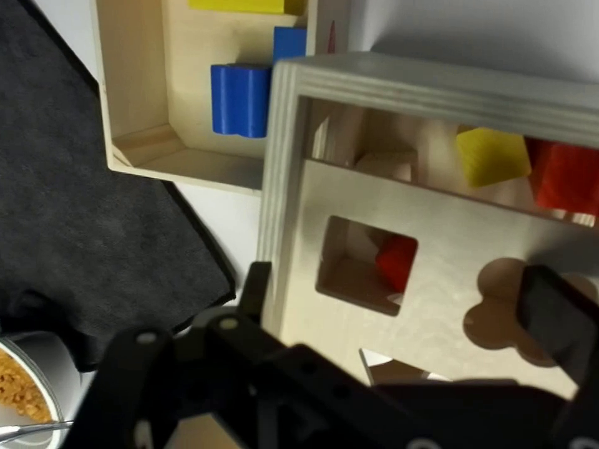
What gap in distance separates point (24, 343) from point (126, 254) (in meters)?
0.13

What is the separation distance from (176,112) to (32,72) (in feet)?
0.42

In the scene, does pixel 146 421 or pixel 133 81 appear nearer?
pixel 146 421

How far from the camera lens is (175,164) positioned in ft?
0.99

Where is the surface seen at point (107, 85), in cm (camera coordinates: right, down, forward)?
(-11.4, -8.2, 27.3)

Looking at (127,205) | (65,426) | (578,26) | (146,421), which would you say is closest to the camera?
(146,421)

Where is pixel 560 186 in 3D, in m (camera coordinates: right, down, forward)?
(0.119, -0.017, 0.207)

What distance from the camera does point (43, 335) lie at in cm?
42.9

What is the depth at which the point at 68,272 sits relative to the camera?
0.43m

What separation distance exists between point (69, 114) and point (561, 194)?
13.63 inches

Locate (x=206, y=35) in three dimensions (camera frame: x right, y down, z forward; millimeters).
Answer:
(-61, -124, 303)

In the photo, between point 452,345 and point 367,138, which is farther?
point 367,138

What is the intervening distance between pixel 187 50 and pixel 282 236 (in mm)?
196

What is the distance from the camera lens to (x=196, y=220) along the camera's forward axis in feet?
1.19

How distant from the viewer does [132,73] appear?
0.955ft

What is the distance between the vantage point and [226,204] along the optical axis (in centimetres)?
34.7

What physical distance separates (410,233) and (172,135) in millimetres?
223

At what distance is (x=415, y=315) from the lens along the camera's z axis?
174 millimetres

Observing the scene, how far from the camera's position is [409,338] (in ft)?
0.58

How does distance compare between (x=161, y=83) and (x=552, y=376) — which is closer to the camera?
(x=552, y=376)

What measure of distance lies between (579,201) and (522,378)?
89 millimetres

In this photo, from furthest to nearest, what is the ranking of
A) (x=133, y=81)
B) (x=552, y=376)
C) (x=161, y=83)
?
(x=161, y=83) > (x=133, y=81) > (x=552, y=376)

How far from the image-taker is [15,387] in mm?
477
